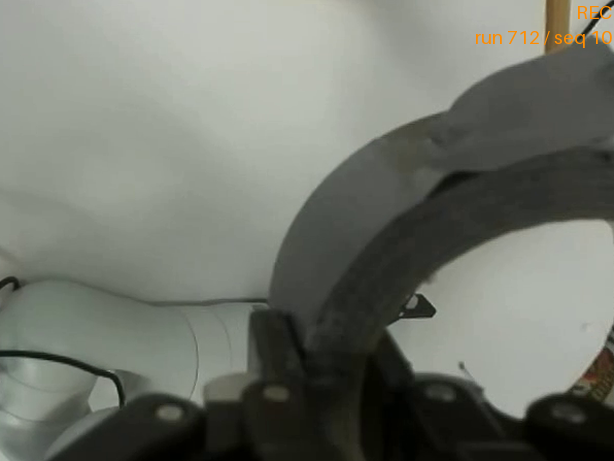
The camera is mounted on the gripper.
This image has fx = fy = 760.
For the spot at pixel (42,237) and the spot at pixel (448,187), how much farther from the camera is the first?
~29.8 cm
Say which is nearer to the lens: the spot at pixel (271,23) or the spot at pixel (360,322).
the spot at pixel (360,322)
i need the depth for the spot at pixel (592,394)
~20.1 cm
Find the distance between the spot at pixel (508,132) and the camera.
~14.1 cm
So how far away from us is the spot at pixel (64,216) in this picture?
~43.4 cm
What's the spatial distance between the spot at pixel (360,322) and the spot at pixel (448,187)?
~2.9 cm
